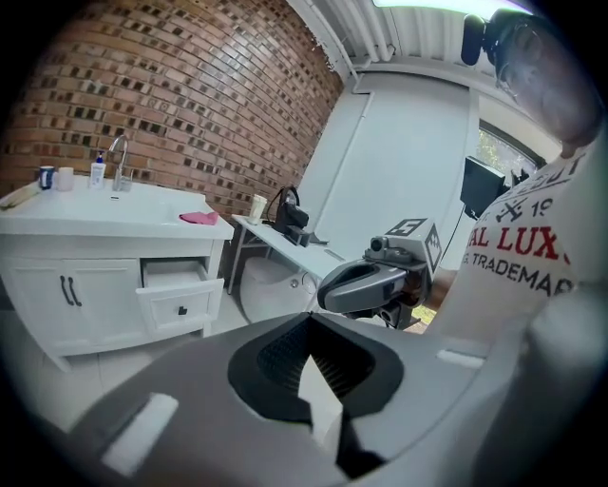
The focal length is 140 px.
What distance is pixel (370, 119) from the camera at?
approximately 119.5 cm

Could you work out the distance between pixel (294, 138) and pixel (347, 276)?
approximately 150.1 cm

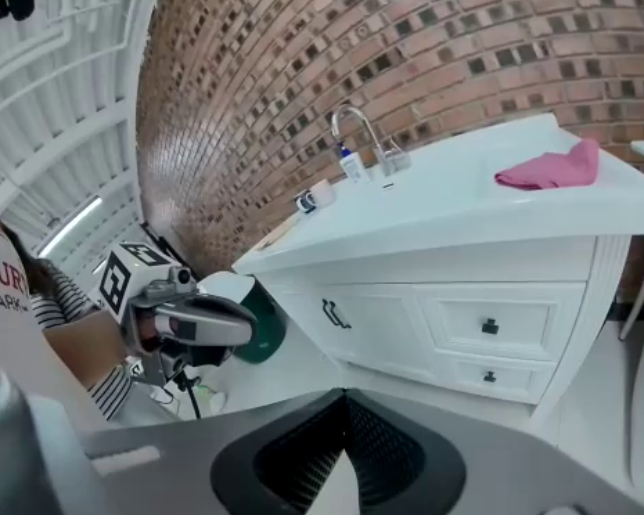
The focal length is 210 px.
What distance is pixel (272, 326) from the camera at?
approximately 160.1 cm

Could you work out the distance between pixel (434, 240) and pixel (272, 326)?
approximately 155.3 cm

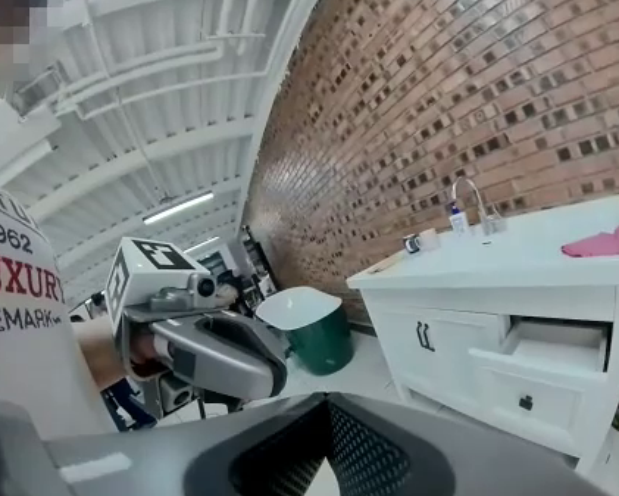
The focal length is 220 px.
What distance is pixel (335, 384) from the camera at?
approximately 145.0 cm

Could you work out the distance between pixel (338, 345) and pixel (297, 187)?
approximately 179.1 cm

